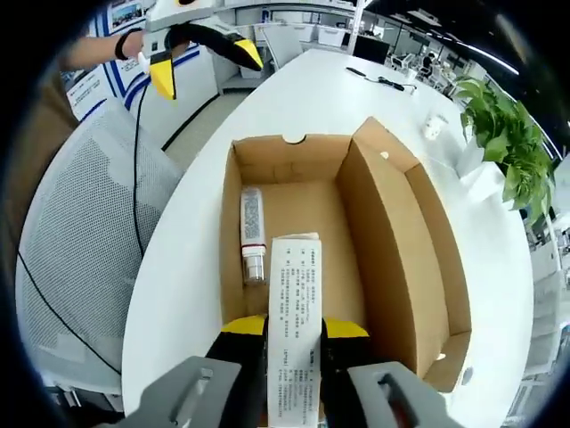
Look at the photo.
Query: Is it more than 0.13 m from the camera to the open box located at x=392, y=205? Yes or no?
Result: Yes
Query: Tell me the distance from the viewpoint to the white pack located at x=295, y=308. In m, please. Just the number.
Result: 0.088
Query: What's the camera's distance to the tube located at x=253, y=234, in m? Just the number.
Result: 0.212
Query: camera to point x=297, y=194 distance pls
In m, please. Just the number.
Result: 0.271
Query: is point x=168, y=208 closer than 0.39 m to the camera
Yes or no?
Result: Yes
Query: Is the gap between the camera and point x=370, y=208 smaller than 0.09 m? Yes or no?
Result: No
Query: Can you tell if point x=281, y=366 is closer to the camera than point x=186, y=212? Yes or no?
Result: Yes
